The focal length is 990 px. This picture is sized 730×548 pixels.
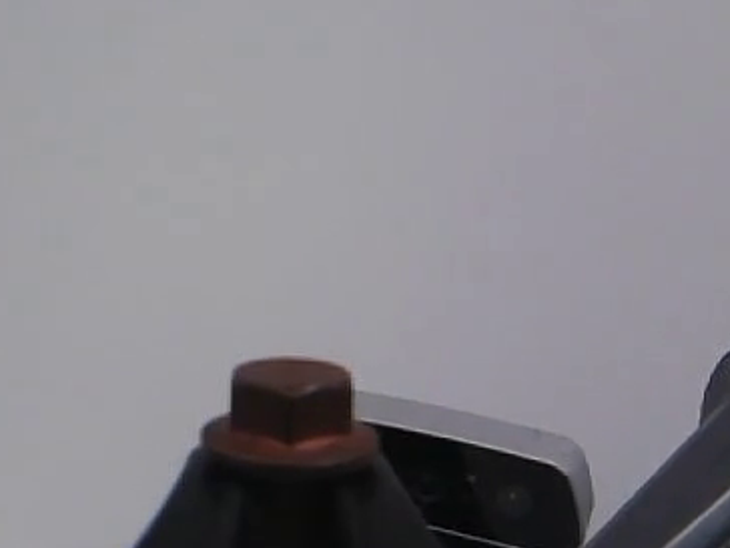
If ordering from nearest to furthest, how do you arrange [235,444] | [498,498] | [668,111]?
[235,444] → [498,498] → [668,111]

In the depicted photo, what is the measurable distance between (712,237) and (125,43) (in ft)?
1.28

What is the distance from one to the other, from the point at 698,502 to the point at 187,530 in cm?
36.8

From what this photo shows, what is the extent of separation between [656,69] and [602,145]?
2.12 inches

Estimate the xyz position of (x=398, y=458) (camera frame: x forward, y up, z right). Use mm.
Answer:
(237, -43, 8)

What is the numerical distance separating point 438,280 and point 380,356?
2.49 inches

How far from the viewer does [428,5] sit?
616 millimetres

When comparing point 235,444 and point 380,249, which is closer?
point 235,444

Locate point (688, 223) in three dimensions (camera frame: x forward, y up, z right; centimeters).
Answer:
(63.1, 3.1, 19.6)

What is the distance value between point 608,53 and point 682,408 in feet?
0.74

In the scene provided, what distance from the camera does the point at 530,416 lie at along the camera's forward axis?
658 millimetres

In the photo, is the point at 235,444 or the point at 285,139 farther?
the point at 285,139

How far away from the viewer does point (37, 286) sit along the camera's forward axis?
667 mm

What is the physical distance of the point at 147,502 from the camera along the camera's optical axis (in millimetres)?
691

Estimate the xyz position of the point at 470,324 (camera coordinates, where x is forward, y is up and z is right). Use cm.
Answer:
(64.9, -3.2, 6.7)

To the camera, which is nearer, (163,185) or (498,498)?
(498,498)

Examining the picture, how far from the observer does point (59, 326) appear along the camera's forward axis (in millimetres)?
671

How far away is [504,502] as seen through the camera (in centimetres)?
23.6

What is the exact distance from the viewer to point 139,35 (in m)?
0.63

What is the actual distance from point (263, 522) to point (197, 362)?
1.900 ft

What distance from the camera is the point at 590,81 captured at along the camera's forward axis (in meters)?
0.62

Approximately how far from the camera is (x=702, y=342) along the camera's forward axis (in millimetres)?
643

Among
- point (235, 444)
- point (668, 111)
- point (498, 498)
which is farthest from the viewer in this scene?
point (668, 111)
